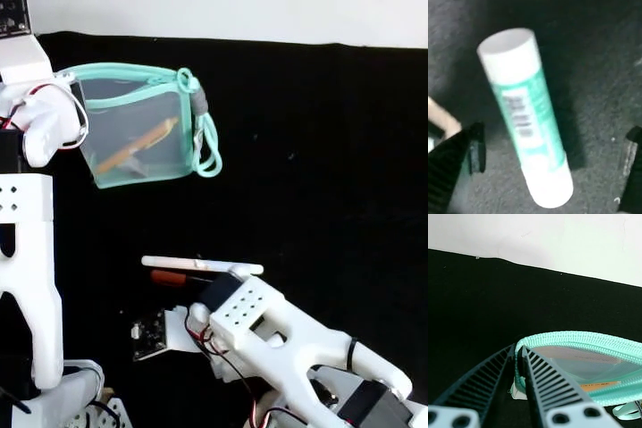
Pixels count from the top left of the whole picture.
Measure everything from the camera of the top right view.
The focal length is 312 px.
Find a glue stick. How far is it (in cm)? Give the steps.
Pixel: (527, 112)
Endpoints: (507, 127), (553, 110)
Size in the image = √((553 − 507)² + (127 − 110)²) = 49 px
Real size ≈ 2.0 cm
Depth = focal length × real size / size in the image = 312 × 2.0 / 49 = 12.7 cm
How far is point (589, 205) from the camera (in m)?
0.171
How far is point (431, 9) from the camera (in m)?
0.119
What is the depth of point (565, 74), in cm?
12.5
